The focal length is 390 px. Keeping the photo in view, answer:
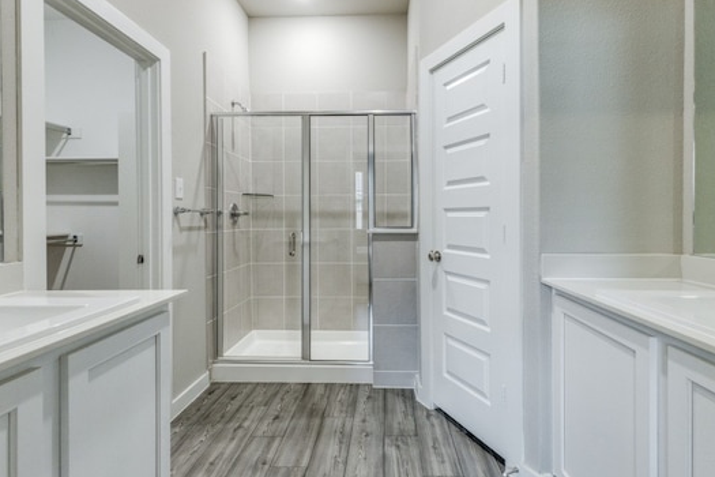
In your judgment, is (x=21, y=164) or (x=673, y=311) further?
(x=21, y=164)

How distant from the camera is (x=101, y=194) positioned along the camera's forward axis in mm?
2803

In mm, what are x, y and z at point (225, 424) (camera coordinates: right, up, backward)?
(-721, -1014, -2212)

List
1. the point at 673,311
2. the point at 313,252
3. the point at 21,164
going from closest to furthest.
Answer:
1. the point at 673,311
2. the point at 21,164
3. the point at 313,252

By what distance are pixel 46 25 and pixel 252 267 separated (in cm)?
227

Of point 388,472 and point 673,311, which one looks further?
point 388,472

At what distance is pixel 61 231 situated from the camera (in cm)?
282

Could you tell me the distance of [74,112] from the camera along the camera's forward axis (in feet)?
9.27

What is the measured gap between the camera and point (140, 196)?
2091 millimetres

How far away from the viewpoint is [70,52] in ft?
9.18

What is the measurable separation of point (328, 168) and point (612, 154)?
210 centimetres

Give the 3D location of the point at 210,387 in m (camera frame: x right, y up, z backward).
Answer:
(-0.99, -1.00, -2.71)

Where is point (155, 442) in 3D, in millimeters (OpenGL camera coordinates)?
(-598, -603, -1209)

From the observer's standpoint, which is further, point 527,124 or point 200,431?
point 200,431

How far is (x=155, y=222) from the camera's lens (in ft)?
6.92

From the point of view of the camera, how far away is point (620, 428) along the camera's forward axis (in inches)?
44.6

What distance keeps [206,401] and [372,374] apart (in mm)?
1067

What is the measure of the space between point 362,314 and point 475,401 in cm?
145

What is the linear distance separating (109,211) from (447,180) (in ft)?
7.67

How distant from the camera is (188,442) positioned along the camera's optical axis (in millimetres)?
2048

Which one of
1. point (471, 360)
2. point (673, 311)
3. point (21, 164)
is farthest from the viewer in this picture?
point (471, 360)

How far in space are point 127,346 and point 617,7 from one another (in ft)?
6.89

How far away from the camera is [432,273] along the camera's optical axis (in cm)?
227
